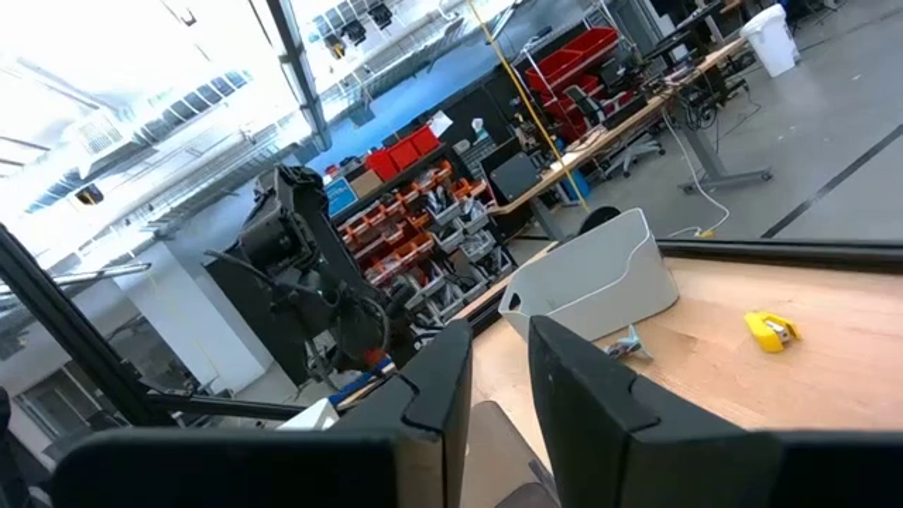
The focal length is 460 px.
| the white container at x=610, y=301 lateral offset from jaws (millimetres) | 158 right |
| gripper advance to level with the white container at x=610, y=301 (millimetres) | 350 |
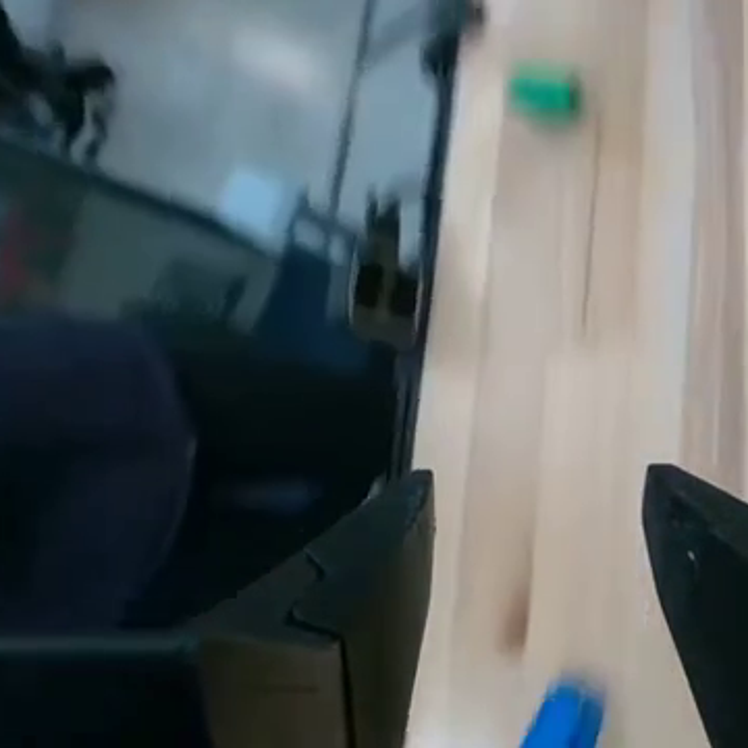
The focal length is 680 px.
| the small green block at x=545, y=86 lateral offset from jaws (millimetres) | 25 right |
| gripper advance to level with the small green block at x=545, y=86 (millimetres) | 262 |
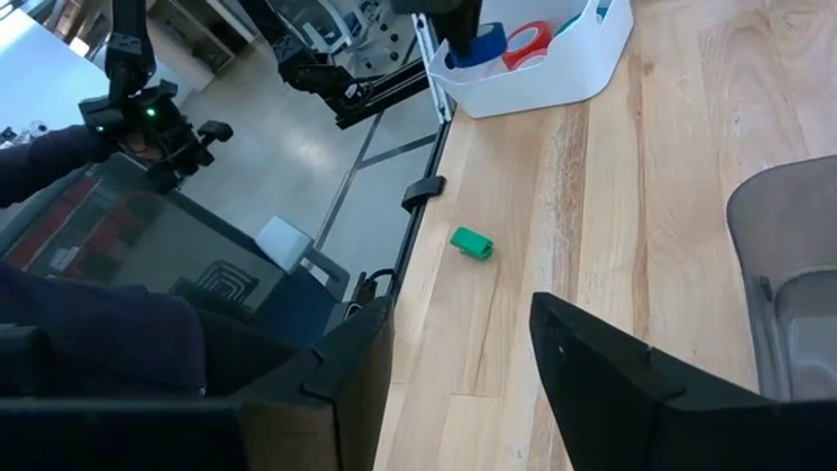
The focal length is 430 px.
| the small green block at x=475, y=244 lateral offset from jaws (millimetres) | 38 right |
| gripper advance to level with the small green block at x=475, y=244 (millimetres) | 257 |
